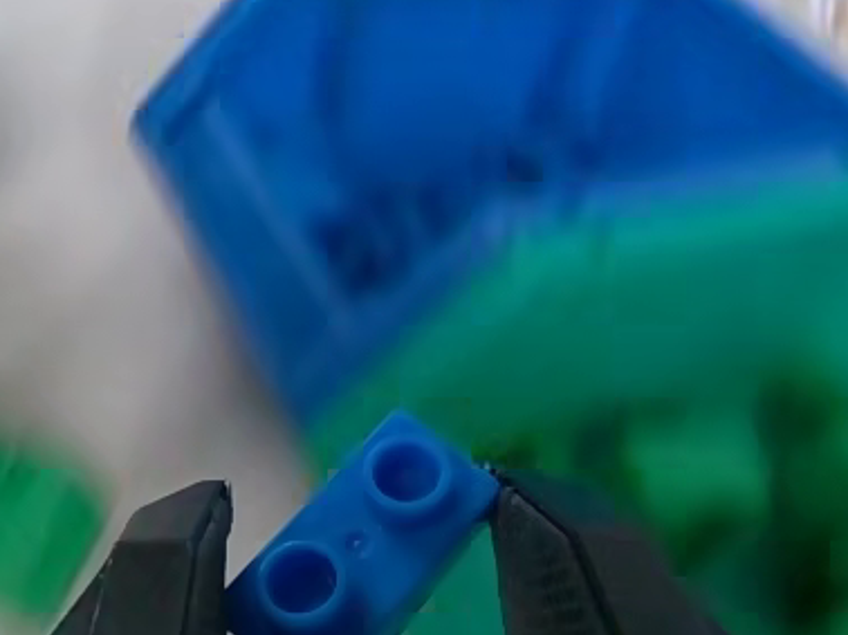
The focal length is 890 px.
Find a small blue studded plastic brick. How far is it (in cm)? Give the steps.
Pixel: (360, 553)
Edges: (299, 514), (418, 610)
Apparent size = √((418 - 299)² + (610 - 514)²) = 153 px
True size ≈ 1.6 cm
Depth = focal length · true size / apparent size = 890 · 1.6 / 153 = 9.3 cm
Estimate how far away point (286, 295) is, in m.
0.208
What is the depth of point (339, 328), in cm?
19.4
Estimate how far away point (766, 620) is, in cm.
21.6
